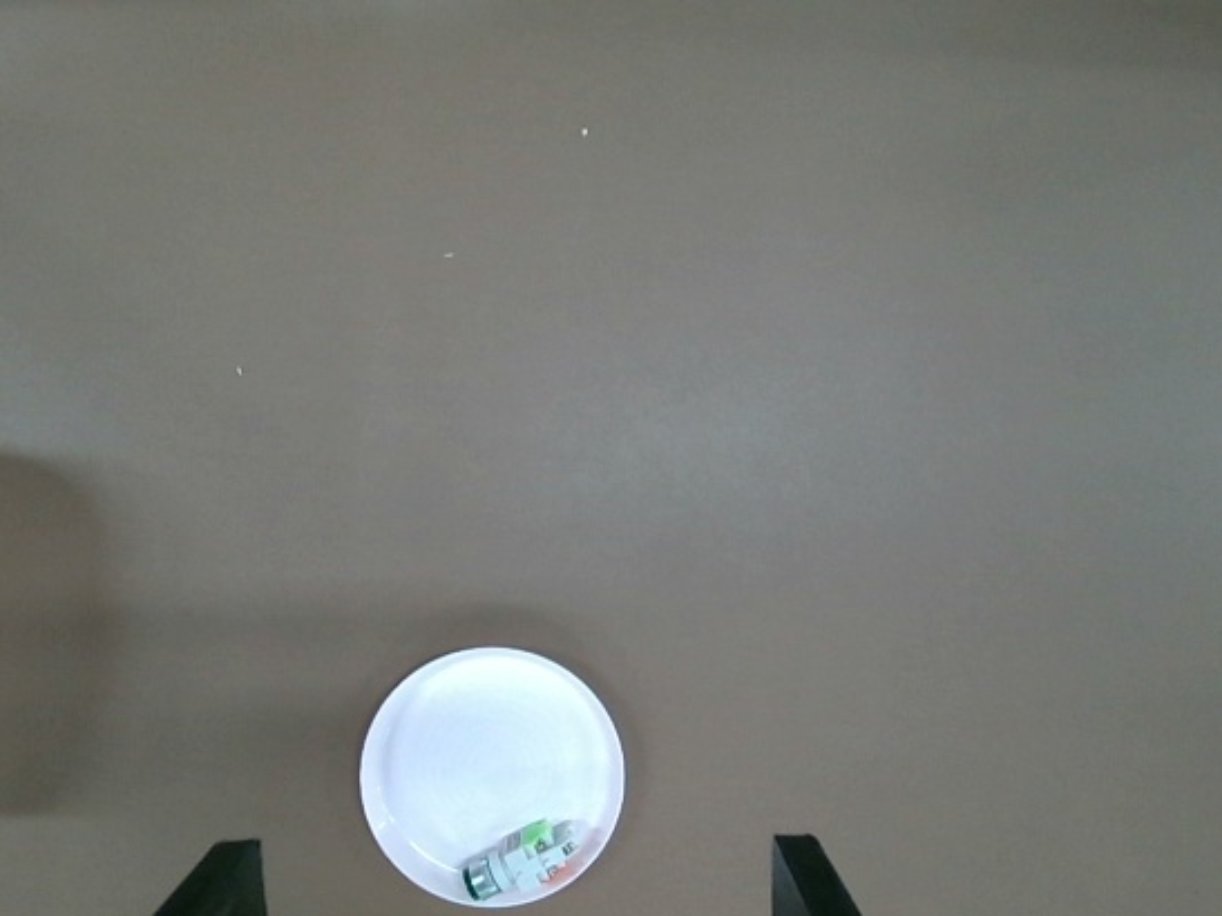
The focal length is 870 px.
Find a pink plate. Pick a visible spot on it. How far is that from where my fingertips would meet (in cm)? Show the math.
Where the fingertips would meet: at (517, 854), depth ≈ 16.4 cm
Pink plate: at (483, 747), depth ≈ 61.7 cm
Ahead = object depth − fingertip depth = 61.7 − 16.4 = 45.3 cm
Right of the fingertips ≈ -5.4 cm
Down from the fingertips ≈ 8.8 cm
Total distance = √(ahead² + right² + down²) = √(45.3² + (-5.4)² + 8.8²) = 46.5 cm
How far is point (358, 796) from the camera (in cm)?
61.9
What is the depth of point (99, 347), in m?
0.602
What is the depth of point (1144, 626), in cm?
62.8
